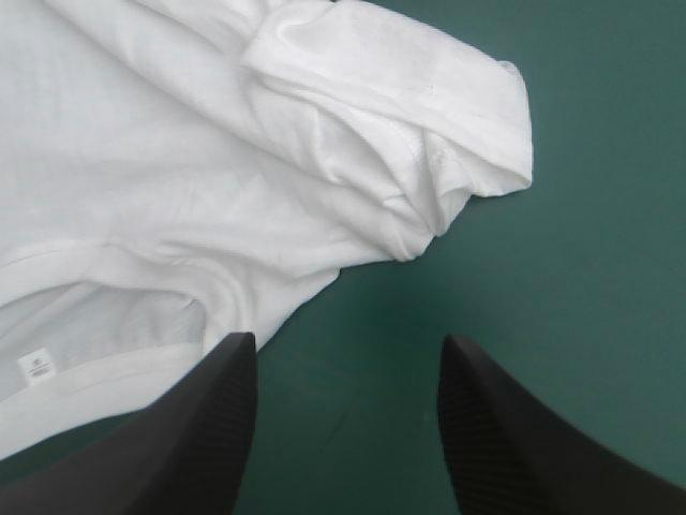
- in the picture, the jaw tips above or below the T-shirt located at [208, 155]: Below.
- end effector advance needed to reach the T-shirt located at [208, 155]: 16 cm.
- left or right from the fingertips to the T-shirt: Left.
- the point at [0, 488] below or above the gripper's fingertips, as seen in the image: Below.
